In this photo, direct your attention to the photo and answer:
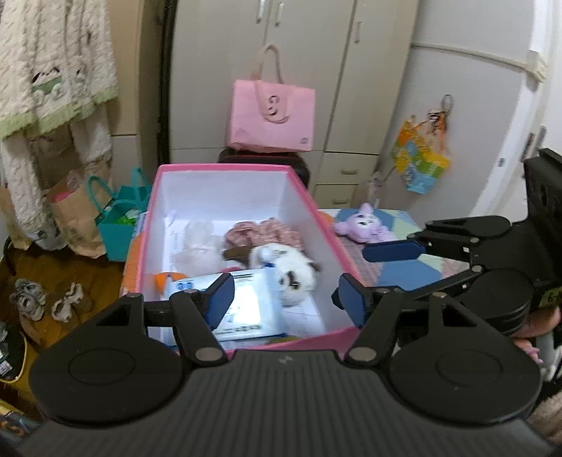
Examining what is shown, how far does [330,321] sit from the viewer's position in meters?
0.294

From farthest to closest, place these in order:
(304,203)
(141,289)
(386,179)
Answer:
(386,179) → (304,203) → (141,289)

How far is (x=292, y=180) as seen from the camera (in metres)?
0.401

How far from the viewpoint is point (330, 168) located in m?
1.296

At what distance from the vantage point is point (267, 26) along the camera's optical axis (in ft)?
2.642

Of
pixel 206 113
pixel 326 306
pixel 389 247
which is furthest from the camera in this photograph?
pixel 206 113

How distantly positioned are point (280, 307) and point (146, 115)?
1.148 metres

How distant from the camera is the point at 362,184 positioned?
4.535ft

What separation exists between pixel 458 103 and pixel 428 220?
510 millimetres

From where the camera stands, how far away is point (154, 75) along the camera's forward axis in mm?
1001

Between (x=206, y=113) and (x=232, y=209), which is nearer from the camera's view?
(x=232, y=209)

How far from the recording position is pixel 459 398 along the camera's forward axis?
3.7 cm

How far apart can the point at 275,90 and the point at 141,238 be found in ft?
2.520

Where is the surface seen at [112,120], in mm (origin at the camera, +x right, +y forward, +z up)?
(-766, 936, 432)

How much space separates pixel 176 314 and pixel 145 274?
0.560ft

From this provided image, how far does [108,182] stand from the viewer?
936mm

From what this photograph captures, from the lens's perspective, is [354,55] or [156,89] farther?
[156,89]

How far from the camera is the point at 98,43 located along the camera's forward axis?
0.604 metres

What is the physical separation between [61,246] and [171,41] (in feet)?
3.248

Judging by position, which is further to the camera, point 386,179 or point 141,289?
point 386,179

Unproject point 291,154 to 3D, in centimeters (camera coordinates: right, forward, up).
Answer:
(2.9, 105.2, 25.3)

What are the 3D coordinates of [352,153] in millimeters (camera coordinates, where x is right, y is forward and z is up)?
(350, 1277, 322)

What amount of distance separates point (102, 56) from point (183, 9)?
34.3 centimetres
